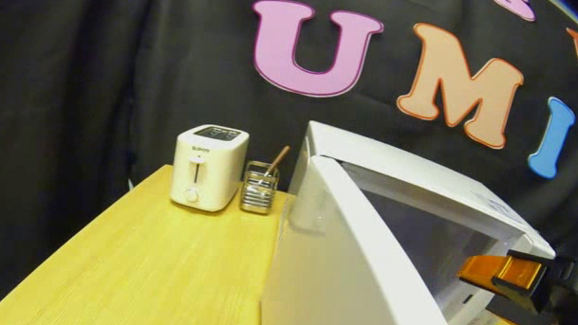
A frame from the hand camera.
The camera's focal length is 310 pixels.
Query: Please report the distance between the lens and pixel (85, 65). I need it in mm.
Result: 555 millimeters
Query: How far is pixel (302, 306) from me, looking through this camera (mm)?
Result: 216 millimeters
Query: Looking at this photo, is pixel (322, 284) or pixel (300, 129) farther from where the picture was taken?
Result: pixel (300, 129)
Query: Depth reading at pixel (83, 125) (mm)?
Result: 605 millimeters
Query: From where this photo was taken, how far away is pixel (71, 99) (mm)?
Result: 530 millimeters
Query: Estimate the distance that separates pixel (322, 284) and pixel (83, 125). I need it in mm.
Result: 683 millimeters
